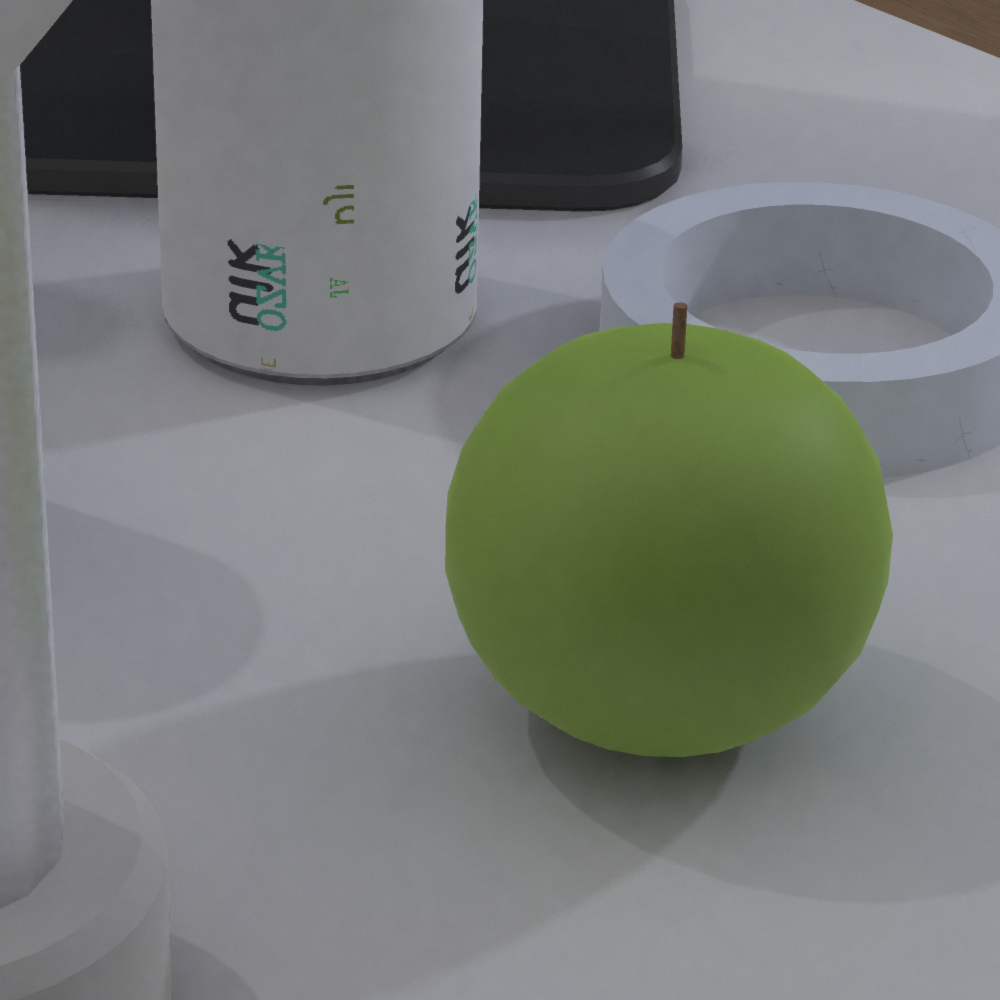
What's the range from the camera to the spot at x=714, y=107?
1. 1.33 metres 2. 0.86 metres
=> 2. 0.86 metres
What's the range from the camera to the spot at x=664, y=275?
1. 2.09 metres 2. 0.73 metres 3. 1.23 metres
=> 2. 0.73 metres
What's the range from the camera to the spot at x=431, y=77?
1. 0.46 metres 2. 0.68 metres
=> 2. 0.68 metres
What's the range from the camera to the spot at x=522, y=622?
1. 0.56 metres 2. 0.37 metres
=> 1. 0.56 metres
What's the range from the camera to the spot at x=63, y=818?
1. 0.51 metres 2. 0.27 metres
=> 1. 0.51 metres
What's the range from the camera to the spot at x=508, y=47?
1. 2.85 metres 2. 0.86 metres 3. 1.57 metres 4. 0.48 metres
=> 2. 0.86 metres
